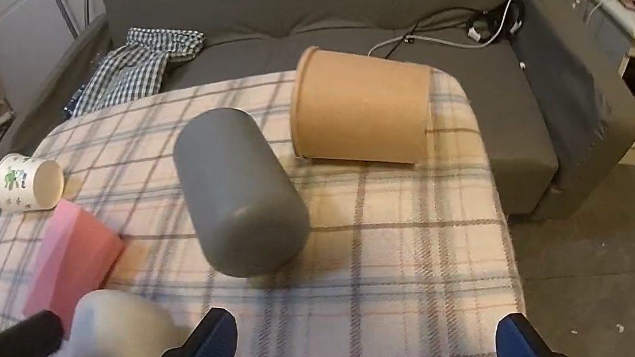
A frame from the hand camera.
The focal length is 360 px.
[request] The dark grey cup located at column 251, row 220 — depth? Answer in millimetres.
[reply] 182 millimetres
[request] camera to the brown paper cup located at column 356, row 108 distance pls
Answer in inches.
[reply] 9 inches
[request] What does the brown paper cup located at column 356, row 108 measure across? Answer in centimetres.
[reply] 9 centimetres
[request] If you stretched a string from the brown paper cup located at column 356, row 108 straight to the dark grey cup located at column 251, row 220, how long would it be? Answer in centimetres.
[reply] 10 centimetres
